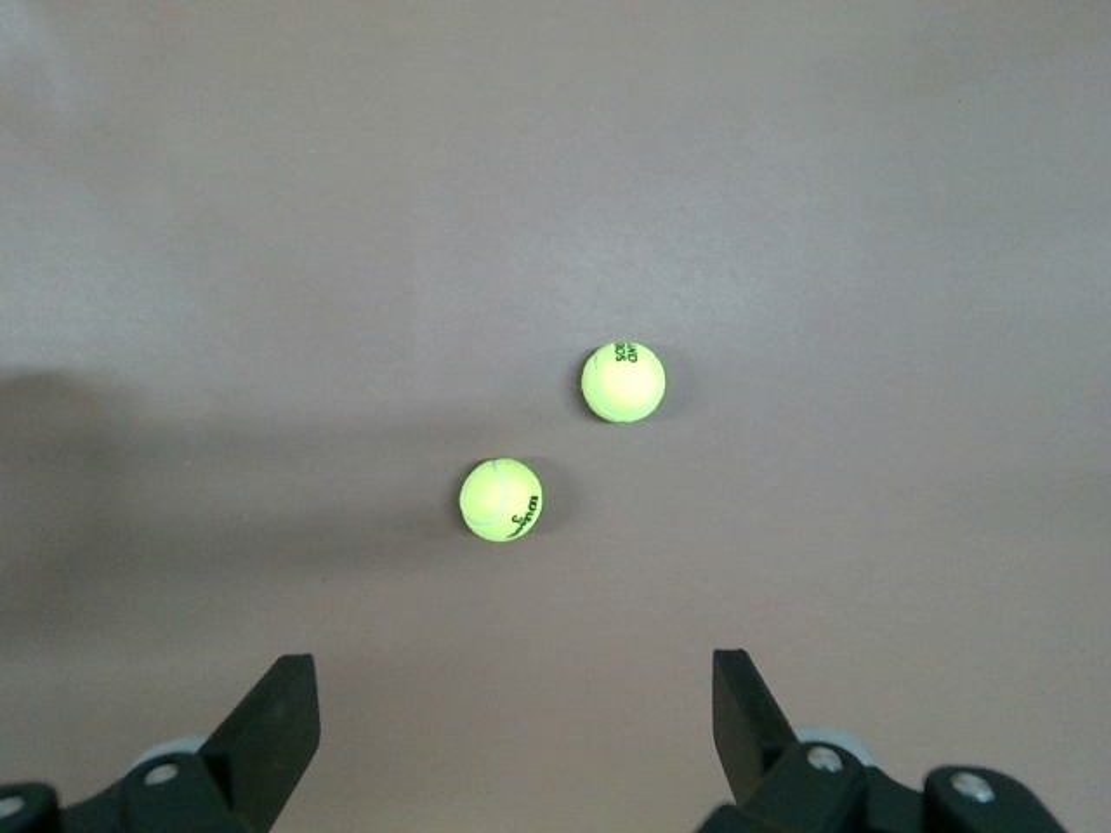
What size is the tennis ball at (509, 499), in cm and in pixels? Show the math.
Real size ≈ 6.6 cm
Opposite edges: (460, 499), (542, 499)
Apparent size = 542 - 460 = 82 px
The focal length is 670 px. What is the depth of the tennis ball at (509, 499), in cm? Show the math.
Depth = focal length · real size / apparent size = 670 · 6.6 / 82 = 53.9 cm
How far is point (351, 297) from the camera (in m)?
0.569
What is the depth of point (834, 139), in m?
0.566
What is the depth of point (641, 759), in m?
0.625
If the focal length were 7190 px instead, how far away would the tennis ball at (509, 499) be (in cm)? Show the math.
Depth = focal length · real size / apparent size = 7190 · 6.6 / 82 = 578.7 cm
